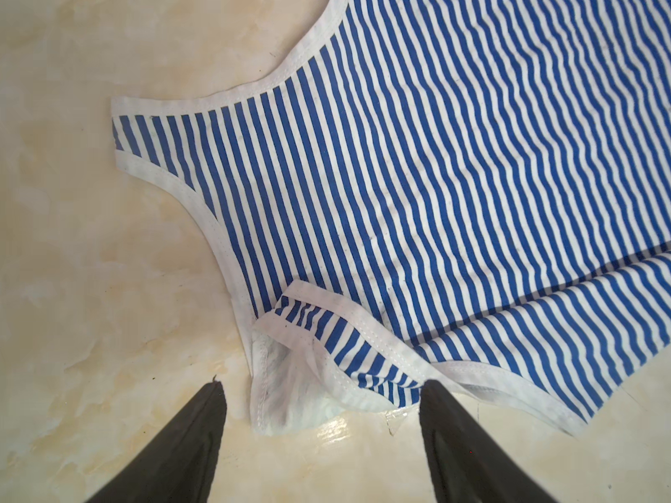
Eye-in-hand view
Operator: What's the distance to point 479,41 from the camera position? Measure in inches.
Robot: Maybe 8.2 inches.
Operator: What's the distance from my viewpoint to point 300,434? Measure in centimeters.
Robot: It's about 18.5 centimeters away.
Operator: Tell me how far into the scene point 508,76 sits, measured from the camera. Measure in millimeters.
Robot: It's 209 millimeters away.
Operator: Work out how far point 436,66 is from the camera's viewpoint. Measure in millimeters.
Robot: Looks like 205 millimeters.
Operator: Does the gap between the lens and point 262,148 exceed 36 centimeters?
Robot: no
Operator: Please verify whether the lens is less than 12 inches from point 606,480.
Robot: yes
